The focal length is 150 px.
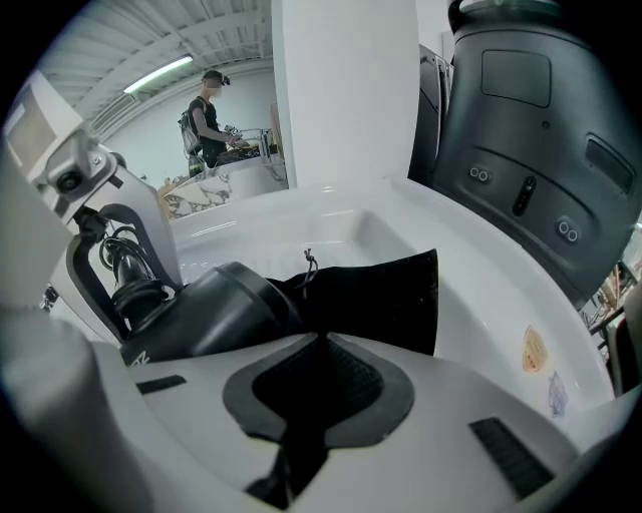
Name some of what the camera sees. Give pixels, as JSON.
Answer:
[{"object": "white basin", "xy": [493, 300]}, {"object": "black bag", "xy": [385, 296]}]

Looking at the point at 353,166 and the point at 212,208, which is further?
the point at 353,166

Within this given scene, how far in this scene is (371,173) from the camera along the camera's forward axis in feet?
0.856

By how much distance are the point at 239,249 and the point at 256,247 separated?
0.024 meters

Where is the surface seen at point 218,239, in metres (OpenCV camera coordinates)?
(-0.141, -0.024, 0.180)

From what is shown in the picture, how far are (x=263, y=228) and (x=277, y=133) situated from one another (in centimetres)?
127.2

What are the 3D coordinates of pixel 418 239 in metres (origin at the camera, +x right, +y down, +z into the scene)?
(0.110, -0.020, 0.155)

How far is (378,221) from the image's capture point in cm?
19.3

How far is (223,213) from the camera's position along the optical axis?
0.652 ft

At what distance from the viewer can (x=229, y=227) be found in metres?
0.187

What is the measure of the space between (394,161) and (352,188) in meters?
0.117

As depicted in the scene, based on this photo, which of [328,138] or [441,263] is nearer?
[441,263]

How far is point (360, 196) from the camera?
229mm

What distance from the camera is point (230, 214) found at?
19.8cm

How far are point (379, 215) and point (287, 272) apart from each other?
0.475ft

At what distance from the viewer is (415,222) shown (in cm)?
17.7

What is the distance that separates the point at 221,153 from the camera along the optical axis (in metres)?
0.955

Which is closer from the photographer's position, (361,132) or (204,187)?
(361,132)
